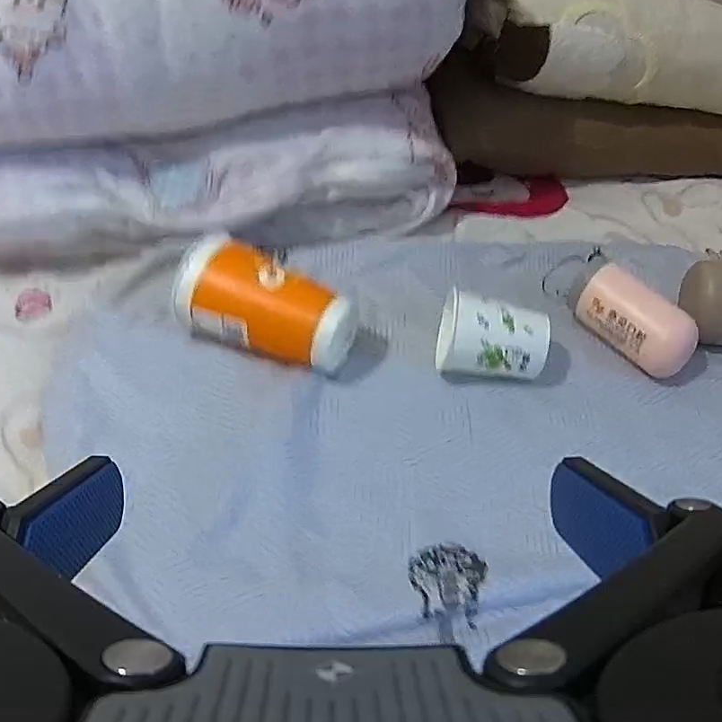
### What's the grasp width for the orange cup at (233, 293)? Round it. Reply in plain English.
Side to side, the width of the orange cup at (233, 293) is about 7 cm.

### Straight-line distance, the orange cup at (233, 293) to the light blue cloth at (288, 499)? Round it. Reply in plain English.
From the orange cup at (233, 293) to the light blue cloth at (288, 499) it is 17 cm.

### In the real world, how long is the orange cup at (233, 293)? Round it. Reply in plain English.
The object referred to as the orange cup at (233, 293) is roughly 15 cm long.

### Which has the larger depth value, the orange cup at (233, 293) or the light blue cloth at (288, 499)? Reply in plain English.
Given the orange cup at (233, 293) and the light blue cloth at (288, 499), the farther one from the lens is the orange cup.

